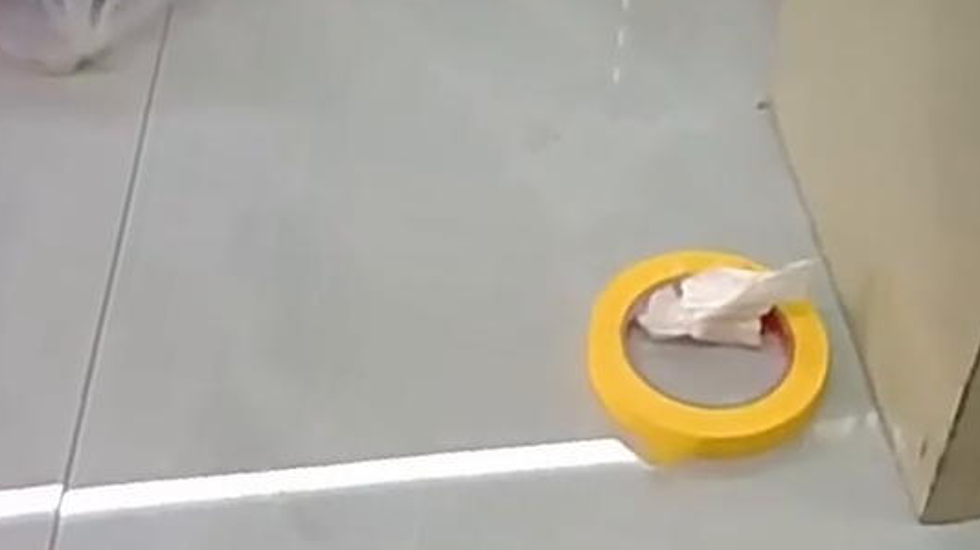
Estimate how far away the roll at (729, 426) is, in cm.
59.7
